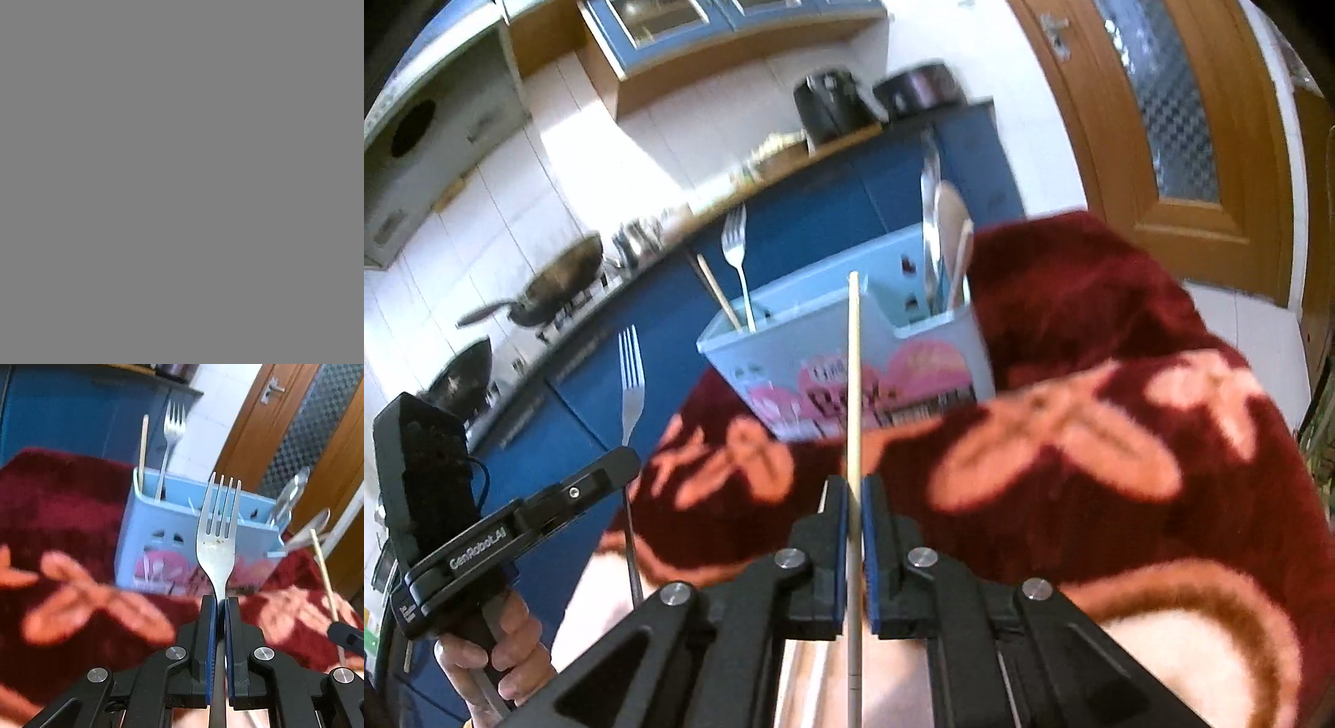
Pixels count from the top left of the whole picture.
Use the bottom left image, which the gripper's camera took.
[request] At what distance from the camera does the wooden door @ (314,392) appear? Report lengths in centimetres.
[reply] Approximately 111.5 centimetres.
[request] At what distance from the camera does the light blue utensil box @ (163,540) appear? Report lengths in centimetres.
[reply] Approximately 22.4 centimetres.
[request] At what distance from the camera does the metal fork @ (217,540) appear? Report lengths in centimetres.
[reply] Approximately 13.9 centimetres.
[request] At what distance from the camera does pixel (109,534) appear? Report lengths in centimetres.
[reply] Approximately 31.5 centimetres.
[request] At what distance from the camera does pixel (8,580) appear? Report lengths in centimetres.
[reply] Approximately 20.1 centimetres.
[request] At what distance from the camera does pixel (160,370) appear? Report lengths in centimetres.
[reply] Approximately 111.8 centimetres.
